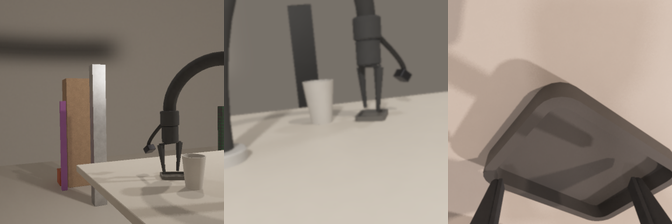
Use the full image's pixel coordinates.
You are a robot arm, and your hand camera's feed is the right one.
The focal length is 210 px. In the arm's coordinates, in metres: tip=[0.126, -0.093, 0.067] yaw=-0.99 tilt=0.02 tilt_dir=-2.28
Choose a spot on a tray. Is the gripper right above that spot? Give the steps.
Tray: pixel (578, 155)
Spot straight below the gripper: (564, 159)
Gap right in the image ≈ 0.007 m
Gap up in the image ≈ 0.002 m
Image right, in the arm's axes = (cos(yaw), sin(yaw)) = (cos(-0.99), sin(-0.99)) = (0.549, -0.836)
Image up, in the arm's axes = (-sin(yaw), cos(yaw)) = (0.836, 0.549)
Move = gap right * image right + gap up * image up = 0.007 * (0.549, -0.836) + 0.002 * (0.836, 0.549) = (0.006, -0.005) m
Target = tip + move = (0.126, -0.093) + (0.006, -0.005) = (0.132, -0.098) m
Distance to move = sqrt(0.006^2 + (-0.005)^2) = 0.008 m
Lined up (within 0.02 m)? 0.008 < 0.02, so yes
